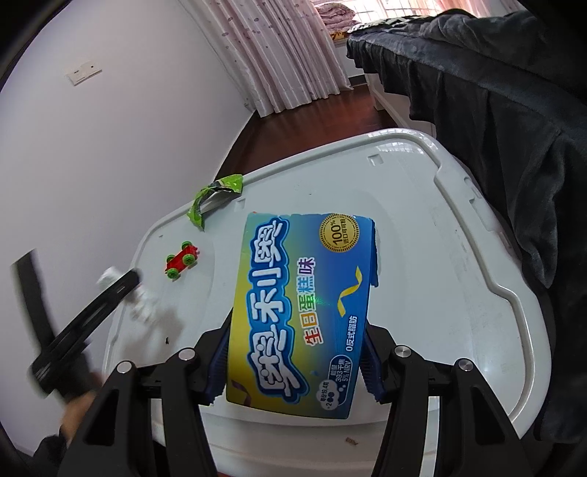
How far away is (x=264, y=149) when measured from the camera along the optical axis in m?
1.330

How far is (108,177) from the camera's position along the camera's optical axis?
0.549 meters

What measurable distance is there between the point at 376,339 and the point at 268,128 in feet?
5.881

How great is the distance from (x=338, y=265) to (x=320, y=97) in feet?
6.279

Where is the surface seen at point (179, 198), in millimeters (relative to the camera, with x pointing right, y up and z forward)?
(-516, 250, 889)

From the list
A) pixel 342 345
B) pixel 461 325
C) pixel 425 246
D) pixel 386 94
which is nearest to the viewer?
pixel 342 345

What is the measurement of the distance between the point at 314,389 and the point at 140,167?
0.952m

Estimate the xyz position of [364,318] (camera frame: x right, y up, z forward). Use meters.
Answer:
(0.026, -0.025, 0.082)

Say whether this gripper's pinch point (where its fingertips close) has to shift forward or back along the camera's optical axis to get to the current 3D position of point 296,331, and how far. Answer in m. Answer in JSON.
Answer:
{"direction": "back", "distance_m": 0.046}

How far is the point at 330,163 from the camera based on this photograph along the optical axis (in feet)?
1.054

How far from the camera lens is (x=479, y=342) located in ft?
0.404

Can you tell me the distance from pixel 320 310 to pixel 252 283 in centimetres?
3.0

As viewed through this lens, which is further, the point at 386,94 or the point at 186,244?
the point at 386,94

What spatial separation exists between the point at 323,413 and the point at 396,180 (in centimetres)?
26.2

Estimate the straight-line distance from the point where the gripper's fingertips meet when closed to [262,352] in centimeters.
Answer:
4.8

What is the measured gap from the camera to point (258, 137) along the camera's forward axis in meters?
1.492

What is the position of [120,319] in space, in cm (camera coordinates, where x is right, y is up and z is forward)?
(-35.0, -13.0, 33.7)

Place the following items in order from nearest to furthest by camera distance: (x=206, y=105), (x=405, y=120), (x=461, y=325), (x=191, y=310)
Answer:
(x=461, y=325) < (x=191, y=310) < (x=405, y=120) < (x=206, y=105)

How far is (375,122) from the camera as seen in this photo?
103.0 centimetres

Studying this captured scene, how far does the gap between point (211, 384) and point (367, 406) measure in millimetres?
130

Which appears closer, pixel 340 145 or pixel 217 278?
pixel 217 278

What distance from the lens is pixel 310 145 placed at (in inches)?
44.84

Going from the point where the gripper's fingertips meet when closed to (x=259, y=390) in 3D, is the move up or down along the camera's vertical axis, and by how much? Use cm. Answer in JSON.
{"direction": "down", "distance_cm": 2.0}

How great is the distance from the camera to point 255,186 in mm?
368

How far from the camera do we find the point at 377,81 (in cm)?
75.4

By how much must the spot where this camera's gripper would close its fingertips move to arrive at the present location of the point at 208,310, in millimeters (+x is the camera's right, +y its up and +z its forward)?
(-109, -33, 129)
